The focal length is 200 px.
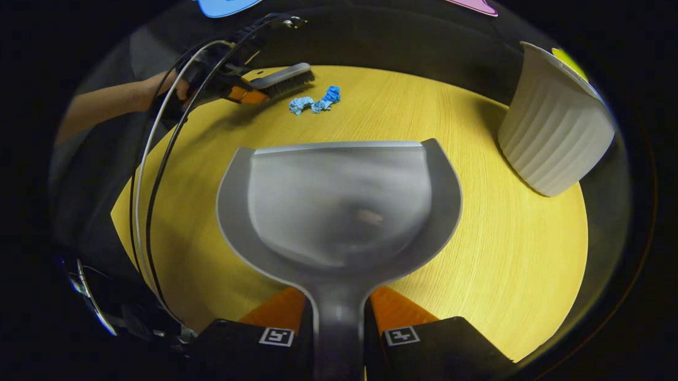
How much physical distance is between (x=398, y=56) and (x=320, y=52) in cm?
21.5

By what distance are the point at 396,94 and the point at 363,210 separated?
31.7cm

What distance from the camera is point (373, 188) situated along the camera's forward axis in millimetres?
177

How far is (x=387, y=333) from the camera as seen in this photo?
0.063 meters

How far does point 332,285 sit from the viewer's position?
0.402ft

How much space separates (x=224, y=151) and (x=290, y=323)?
339 mm

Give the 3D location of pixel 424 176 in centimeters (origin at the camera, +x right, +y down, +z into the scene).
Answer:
(8.3, -1.6, 17.7)

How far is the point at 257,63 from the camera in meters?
0.501

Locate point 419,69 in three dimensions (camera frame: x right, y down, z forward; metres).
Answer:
(0.209, -0.355, 0.380)

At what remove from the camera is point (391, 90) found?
354mm

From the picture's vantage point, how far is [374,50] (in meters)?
0.371

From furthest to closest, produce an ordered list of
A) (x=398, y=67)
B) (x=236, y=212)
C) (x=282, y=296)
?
1. (x=398, y=67)
2. (x=236, y=212)
3. (x=282, y=296)

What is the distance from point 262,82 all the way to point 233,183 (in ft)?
0.833

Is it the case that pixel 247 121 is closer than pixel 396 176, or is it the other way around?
pixel 396 176

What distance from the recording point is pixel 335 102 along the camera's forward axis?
341 millimetres

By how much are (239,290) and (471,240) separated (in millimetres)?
273

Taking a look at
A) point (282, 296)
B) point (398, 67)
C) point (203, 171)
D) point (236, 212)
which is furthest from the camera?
point (398, 67)

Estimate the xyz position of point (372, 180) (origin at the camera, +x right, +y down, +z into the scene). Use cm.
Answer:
(3.1, -1.1, 17.9)

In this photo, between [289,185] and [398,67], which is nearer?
[289,185]

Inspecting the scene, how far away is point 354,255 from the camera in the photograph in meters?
0.156

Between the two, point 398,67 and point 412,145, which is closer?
point 412,145

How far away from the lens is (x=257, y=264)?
12.1cm

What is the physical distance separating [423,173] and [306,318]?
169 millimetres
